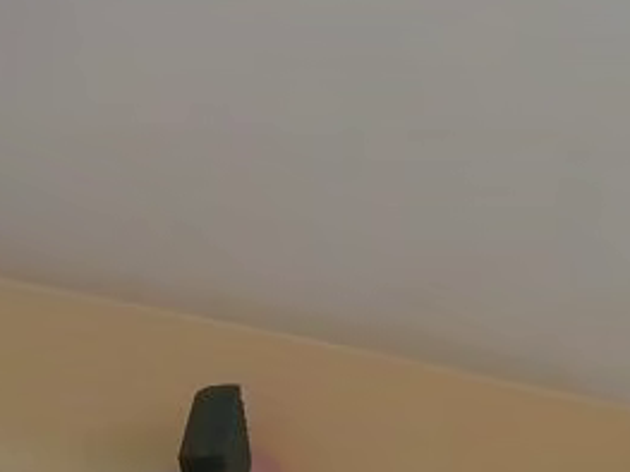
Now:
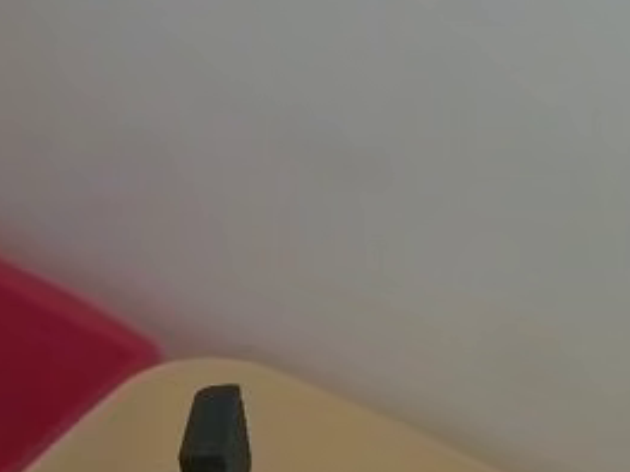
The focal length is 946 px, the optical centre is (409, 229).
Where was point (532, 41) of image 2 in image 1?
out of view
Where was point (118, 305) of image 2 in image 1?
out of view
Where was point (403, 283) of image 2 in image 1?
[48, 127]
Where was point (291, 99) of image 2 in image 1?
out of view
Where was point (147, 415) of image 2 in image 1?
out of view
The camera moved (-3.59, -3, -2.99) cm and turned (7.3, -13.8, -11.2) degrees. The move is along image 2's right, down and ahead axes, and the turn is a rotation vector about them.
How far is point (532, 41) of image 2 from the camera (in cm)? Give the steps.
Same point in image 1: out of view, so can't triangulate
Estimated depth ≈ 32.4 cm
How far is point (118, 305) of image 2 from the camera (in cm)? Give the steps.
Same point in image 1: out of view, so can't triangulate
Estimated depth ≈ 42.2 cm
